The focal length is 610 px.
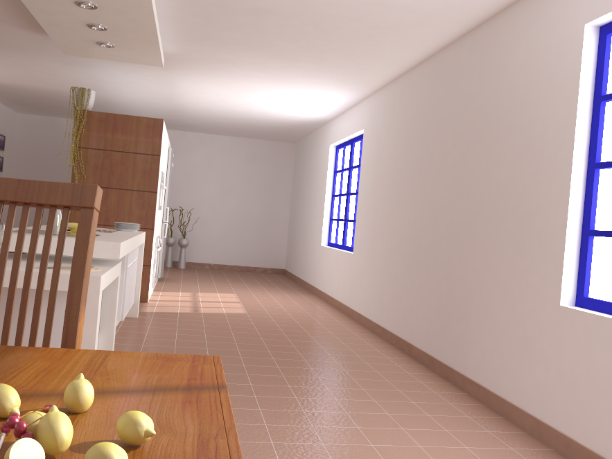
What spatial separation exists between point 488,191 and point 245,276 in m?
7.06

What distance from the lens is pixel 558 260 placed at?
10.5 ft

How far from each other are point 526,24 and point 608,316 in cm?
184

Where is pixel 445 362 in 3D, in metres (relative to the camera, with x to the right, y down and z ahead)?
(0.99, 0.95, 4.42)

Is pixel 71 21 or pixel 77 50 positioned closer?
pixel 71 21

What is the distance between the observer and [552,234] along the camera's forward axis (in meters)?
3.27

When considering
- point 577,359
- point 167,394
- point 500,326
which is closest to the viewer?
point 167,394

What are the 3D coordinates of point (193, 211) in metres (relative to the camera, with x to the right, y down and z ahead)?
(-2.08, -0.33, 11.34)

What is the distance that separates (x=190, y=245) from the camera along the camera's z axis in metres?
11.4

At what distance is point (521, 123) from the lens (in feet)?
12.0

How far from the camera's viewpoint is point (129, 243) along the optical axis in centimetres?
420

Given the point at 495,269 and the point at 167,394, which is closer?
the point at 167,394

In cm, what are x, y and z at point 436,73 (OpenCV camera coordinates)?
(107, -127, 502)

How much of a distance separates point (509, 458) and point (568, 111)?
69.4 inches

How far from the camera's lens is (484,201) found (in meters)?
4.05

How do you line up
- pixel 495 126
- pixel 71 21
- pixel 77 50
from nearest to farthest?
pixel 495 126 < pixel 71 21 < pixel 77 50

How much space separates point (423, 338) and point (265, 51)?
2.81 metres

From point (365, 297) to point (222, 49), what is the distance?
2864 millimetres

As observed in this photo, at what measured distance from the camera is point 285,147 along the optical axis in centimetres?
1164

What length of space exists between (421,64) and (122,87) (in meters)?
4.01

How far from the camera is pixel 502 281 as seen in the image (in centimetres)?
373

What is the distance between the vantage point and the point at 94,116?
6482mm

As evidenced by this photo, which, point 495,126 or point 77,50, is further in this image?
point 77,50
